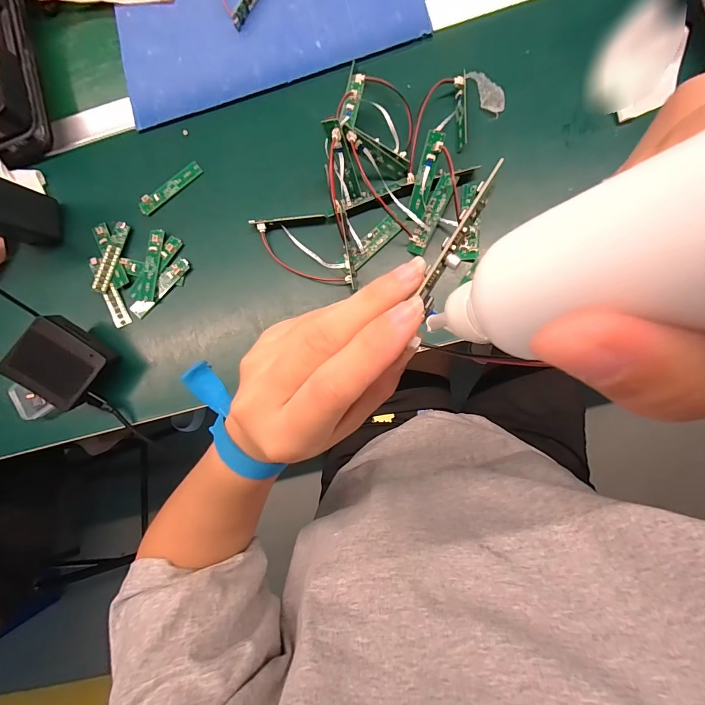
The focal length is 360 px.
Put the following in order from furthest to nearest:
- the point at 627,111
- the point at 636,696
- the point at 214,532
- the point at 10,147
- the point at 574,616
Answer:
the point at 10,147
the point at 627,111
the point at 214,532
the point at 574,616
the point at 636,696

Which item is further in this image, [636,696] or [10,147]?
[10,147]

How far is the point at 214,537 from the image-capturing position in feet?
0.88

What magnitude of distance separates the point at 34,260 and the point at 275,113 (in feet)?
1.11

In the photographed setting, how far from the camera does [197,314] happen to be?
0.41 metres

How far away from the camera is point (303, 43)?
1.358 feet

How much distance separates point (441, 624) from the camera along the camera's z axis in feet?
0.66

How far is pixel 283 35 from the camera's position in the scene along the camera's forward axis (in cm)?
41.7

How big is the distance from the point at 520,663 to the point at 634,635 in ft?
0.21

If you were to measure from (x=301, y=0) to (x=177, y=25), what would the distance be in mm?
155

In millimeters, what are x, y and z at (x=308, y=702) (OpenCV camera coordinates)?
(-21, 172, 174)

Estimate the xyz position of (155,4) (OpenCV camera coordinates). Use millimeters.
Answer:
(-242, -427, 438)

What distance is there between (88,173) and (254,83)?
23.4 centimetres

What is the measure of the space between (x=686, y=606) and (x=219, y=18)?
0.67 metres

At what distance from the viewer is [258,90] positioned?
0.42 metres

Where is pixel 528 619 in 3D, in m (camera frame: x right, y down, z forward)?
(0.100, 0.152, 0.201)

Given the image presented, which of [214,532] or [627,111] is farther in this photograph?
[627,111]

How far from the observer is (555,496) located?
0.820 ft

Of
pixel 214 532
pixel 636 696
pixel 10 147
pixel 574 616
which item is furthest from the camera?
pixel 10 147

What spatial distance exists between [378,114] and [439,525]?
15.75 inches

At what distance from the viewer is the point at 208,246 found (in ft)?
1.35

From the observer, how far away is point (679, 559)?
7.48 inches

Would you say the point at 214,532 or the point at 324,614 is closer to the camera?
the point at 324,614
